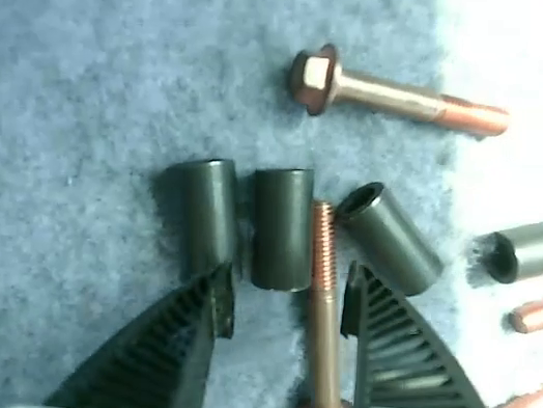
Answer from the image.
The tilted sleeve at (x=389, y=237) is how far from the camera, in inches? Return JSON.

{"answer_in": 5.4}

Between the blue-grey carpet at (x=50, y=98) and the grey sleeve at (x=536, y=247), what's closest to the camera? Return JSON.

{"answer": "blue-grey carpet"}

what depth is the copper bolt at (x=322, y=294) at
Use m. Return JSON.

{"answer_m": 0.141}

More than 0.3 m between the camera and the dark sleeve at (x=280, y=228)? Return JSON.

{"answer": false}

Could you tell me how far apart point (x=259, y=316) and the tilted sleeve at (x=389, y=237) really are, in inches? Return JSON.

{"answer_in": 1.8}

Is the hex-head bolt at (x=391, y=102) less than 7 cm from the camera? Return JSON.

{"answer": false}

